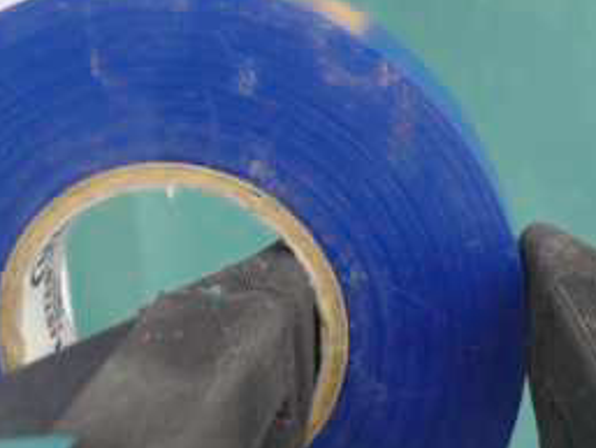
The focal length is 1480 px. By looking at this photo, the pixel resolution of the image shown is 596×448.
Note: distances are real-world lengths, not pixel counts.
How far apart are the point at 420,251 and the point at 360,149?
0.040 feet

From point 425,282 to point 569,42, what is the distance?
268 millimetres

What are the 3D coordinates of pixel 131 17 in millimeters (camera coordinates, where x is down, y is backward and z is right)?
(-20, -144, -16)

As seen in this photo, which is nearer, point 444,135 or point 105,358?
point 105,358

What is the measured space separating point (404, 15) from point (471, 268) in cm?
26.6

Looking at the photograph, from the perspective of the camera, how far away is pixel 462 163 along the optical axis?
14.6cm

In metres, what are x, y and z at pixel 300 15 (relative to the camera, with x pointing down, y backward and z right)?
(-0.020, -0.143, 0.000)

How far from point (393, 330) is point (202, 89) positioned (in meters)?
0.03

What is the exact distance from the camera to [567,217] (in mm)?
408

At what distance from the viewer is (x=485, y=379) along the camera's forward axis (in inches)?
5.98

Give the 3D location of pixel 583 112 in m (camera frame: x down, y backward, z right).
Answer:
(-0.031, -0.405, 0.079)

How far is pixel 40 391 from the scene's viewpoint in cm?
10.9

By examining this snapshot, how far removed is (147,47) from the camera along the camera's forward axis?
0.475ft

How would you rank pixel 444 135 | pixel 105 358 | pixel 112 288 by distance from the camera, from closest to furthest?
1. pixel 105 358
2. pixel 444 135
3. pixel 112 288

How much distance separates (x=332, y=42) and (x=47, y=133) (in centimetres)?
3.0

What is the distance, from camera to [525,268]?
0.16 meters

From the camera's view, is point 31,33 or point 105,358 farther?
point 31,33

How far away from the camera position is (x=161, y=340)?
0.12m

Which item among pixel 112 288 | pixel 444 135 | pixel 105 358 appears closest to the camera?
pixel 105 358

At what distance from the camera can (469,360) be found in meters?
0.15

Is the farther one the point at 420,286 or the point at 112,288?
the point at 112,288

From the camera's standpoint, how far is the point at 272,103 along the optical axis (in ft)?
0.48

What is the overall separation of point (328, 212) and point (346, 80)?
14 millimetres
